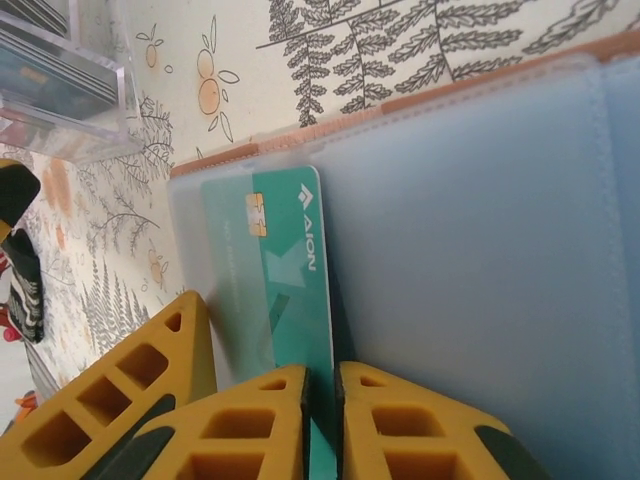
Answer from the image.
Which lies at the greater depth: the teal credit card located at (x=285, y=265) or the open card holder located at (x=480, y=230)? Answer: the teal credit card
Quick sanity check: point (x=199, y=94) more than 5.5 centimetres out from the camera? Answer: yes
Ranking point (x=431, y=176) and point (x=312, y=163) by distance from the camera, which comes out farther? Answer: point (x=312, y=163)
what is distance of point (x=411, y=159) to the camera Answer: 7.5 centimetres
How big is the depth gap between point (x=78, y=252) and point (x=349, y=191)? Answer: 19.7 centimetres
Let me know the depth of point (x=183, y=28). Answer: 13.0 centimetres
